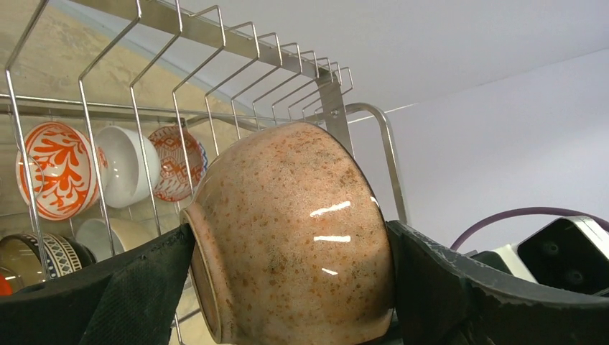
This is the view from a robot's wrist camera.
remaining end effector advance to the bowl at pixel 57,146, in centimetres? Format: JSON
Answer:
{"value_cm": 19.8}
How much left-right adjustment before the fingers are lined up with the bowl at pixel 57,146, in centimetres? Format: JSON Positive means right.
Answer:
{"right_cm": -30.2}
